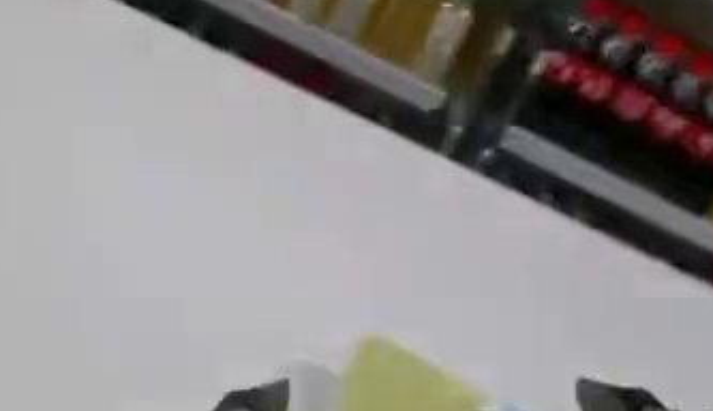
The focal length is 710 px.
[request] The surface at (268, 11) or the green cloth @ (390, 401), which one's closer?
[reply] The green cloth @ (390, 401)
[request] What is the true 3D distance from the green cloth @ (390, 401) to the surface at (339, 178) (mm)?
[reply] 214 mm
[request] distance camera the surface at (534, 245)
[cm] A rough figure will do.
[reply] 55 cm
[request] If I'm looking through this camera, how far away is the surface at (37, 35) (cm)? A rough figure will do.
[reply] 46 cm
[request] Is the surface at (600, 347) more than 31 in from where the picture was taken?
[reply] No
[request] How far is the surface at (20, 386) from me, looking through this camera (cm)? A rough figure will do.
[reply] 23 cm
